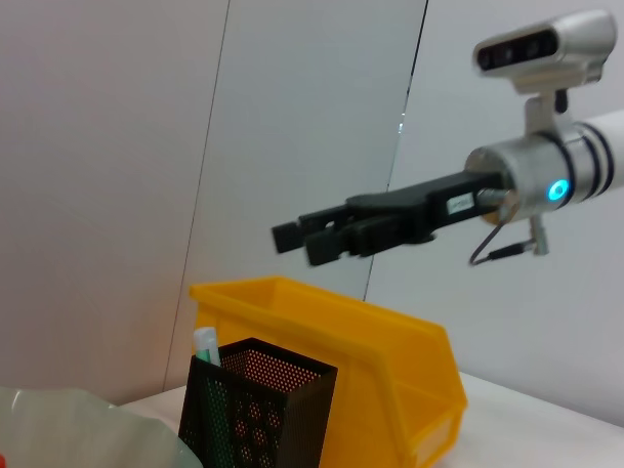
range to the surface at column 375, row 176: 89 cm
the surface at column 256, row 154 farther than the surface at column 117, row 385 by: 9 cm
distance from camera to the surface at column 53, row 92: 44 cm
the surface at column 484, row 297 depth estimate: 87 cm
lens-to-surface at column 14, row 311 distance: 45 cm
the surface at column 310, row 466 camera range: 41 cm
